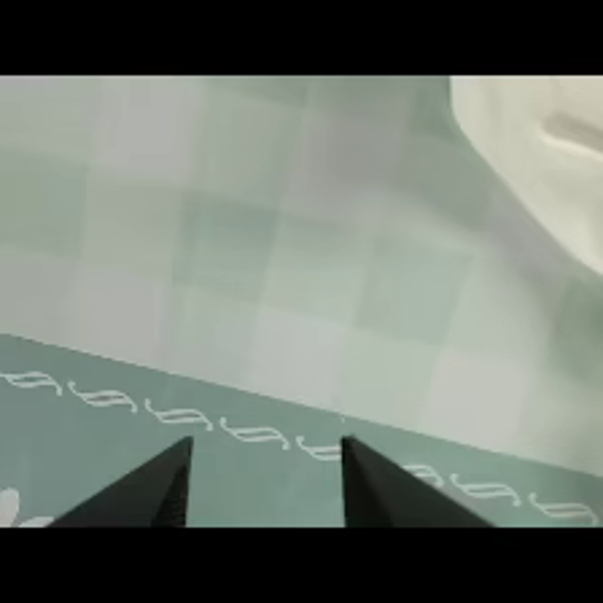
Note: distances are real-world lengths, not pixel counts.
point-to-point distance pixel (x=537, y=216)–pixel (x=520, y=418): 8.6 cm
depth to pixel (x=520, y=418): 26.6 cm
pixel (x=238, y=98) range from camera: 24.4 cm
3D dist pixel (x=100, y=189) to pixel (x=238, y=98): 6.8 cm
